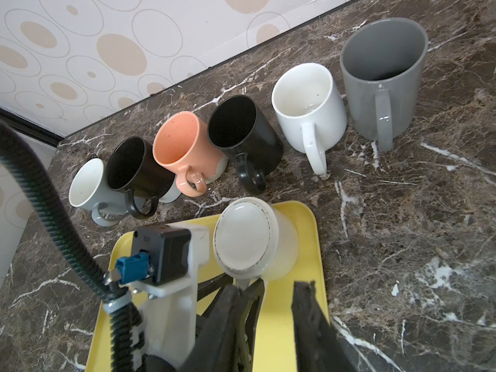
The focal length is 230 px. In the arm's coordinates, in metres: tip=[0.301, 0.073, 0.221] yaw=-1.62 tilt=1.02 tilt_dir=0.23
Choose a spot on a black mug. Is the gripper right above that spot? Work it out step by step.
Black mug: at (254, 140)
Where the gripper would land: (341, 294)
Error right in the image ≈ -0.070 m
Error up in the image ≈ 0.166 m
Image right, in the arm's axes = (cos(yaw), sin(yaw)) = (cos(-1.62), sin(-1.62)) = (-0.049, -0.999)
Image up, in the arm's axes = (-sin(yaw), cos(yaw)) = (0.999, -0.049)
Move = error right × image right + error up × image up = -0.070 × (-0.049, -0.999) + 0.166 × (0.999, -0.049) = (0.169, 0.062) m
Goal = tip + move = (0.301, 0.073) + (0.169, 0.062) = (0.470, 0.135) m
Distance to move = √(0.169² + 0.062²) = 0.180 m
Lined up (within 0.02 m)? 0.180 ≥ 0.02, so no
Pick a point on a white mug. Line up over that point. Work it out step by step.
White mug: at (306, 101)
Where the gripper would land: (341, 294)
Error right in the image ≈ -0.007 m
Error up in the image ≈ 0.247 m
Image right, in the arm's axes = (cos(yaw), sin(yaw)) = (cos(-1.62), sin(-1.62)) = (-0.049, -0.999)
Image up, in the arm's axes = (-sin(yaw), cos(yaw)) = (0.999, -0.049)
Move = error right × image right + error up × image up = -0.007 × (-0.049, -0.999) + 0.247 × (0.999, -0.049) = (0.247, -0.005) m
Goal = tip + move = (0.301, 0.073) + (0.247, -0.005) = (0.548, 0.068) m
Distance to move = √(0.247² + (-0.005)²) = 0.247 m
Already lined up (within 0.02 m)? 0.247 ≥ 0.02, so no
